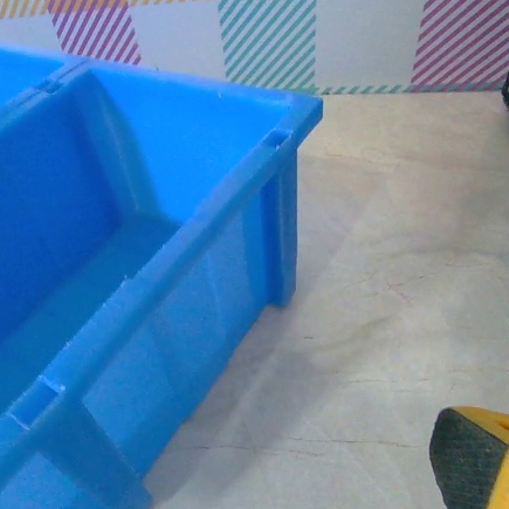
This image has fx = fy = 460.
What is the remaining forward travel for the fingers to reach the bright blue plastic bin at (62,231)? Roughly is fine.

20 centimetres

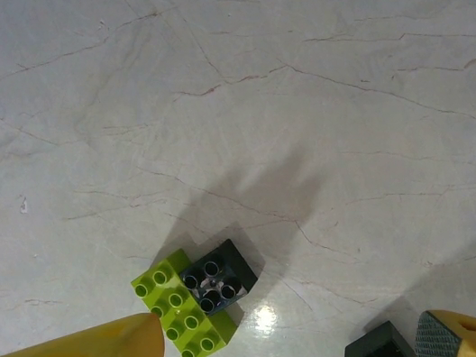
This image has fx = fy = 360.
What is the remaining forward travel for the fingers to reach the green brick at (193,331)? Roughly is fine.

9 centimetres

